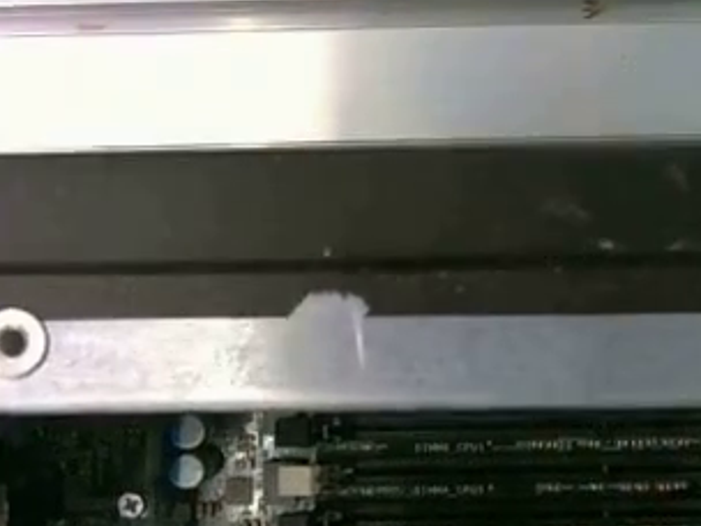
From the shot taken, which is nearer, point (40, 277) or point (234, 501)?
point (40, 277)

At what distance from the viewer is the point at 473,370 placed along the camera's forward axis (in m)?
0.065

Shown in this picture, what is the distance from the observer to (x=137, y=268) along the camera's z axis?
0.068 metres

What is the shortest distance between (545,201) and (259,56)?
19.7 cm

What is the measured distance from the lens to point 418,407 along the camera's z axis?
0.215 ft

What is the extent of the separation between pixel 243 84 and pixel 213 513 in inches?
4.36

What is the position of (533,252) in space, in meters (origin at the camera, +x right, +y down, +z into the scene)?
(0.013, -0.001, 0.064)

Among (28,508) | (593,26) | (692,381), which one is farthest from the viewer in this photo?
(593,26)

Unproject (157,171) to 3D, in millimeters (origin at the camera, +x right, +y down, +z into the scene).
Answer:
(-13, -6, 68)

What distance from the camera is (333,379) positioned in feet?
0.217

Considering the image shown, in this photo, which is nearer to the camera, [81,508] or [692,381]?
[692,381]

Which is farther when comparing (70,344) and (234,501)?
(234,501)

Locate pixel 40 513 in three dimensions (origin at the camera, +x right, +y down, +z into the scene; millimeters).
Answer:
(-71, 58, 221)

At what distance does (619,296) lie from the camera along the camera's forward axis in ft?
0.207

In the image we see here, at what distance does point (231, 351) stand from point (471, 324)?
0.057 feet

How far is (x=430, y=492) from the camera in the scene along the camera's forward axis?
20.9 centimetres

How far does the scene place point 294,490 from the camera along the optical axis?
0.197 meters

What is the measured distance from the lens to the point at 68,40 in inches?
10.15

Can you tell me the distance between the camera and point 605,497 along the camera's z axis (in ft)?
0.667

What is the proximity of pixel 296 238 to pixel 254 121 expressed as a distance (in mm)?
188

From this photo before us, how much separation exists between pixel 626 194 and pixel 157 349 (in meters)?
0.035

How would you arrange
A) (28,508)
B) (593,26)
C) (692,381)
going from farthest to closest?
(593,26) → (28,508) → (692,381)

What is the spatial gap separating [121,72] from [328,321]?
0.675 feet
